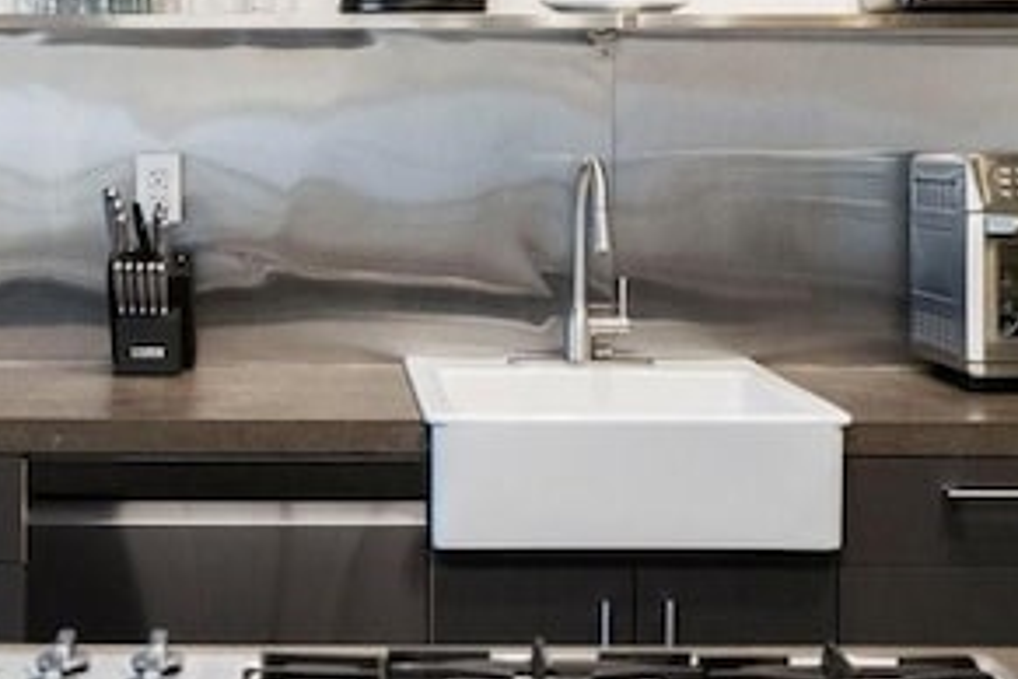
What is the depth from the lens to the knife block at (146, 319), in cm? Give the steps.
Edge pixels: (152, 254), (153, 375)
Actual size across the view ≈ 22.5 cm
Size in pixels = √((153 − 152)² + (375 − 254)²) = 121 px
Focal length ≈ 1730 px
Distance = focal length × actual size / size in pixels = 1730 × 22.5 / 121 = 321.7 cm
